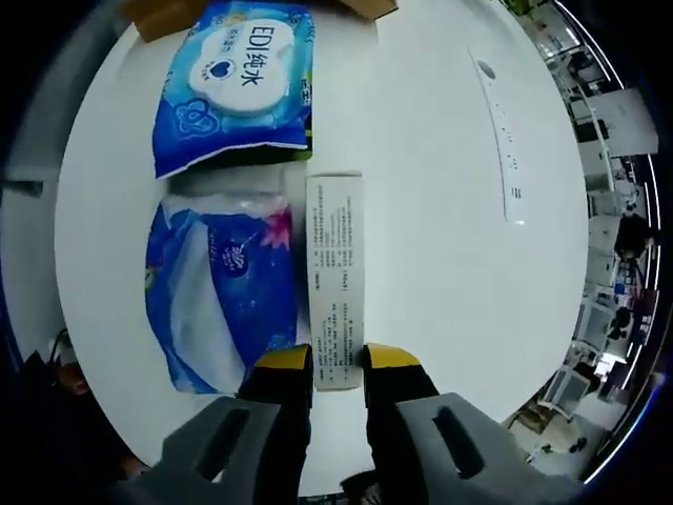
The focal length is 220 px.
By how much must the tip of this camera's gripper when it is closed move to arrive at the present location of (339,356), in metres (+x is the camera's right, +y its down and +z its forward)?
(-0.011, 0.000, -0.023)

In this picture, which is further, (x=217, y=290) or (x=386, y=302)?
(x=386, y=302)

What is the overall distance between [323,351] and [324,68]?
0.736 feet

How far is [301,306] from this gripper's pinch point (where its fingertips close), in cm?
5.5

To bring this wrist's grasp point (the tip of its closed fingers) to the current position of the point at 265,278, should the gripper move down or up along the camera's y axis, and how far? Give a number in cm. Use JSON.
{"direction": "up", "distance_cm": 4.0}

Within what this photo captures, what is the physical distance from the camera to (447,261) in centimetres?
19.3

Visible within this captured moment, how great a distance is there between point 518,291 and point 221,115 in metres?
0.378

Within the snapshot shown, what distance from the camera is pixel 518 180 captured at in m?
0.219

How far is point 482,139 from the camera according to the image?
19.9cm

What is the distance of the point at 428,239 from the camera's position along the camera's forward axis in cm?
18.6

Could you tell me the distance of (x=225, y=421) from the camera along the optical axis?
0.046 metres

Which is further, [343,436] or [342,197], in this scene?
[343,436]

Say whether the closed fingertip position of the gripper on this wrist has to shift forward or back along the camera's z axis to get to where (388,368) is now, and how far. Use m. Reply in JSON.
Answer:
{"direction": "back", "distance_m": 0.046}

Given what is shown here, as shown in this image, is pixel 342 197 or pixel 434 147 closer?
pixel 342 197

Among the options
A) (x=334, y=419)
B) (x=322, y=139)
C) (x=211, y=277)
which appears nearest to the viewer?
(x=211, y=277)

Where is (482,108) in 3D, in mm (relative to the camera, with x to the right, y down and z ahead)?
(188, -182, 200)

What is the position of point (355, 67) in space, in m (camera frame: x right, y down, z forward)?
(0.018, -0.175, 0.161)

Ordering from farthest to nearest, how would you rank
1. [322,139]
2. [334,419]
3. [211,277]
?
[334,419] > [322,139] > [211,277]

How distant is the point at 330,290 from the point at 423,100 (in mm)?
209

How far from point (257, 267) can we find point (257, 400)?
6.7cm

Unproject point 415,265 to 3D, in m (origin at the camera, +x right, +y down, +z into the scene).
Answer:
(0.068, 0.015, 0.185)

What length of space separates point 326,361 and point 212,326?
61 millimetres

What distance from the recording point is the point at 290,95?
0.116 m

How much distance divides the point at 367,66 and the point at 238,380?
0.275m

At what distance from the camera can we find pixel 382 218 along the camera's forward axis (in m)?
0.175

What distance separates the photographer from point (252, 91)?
0.351 ft

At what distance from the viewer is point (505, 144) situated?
8.31 inches
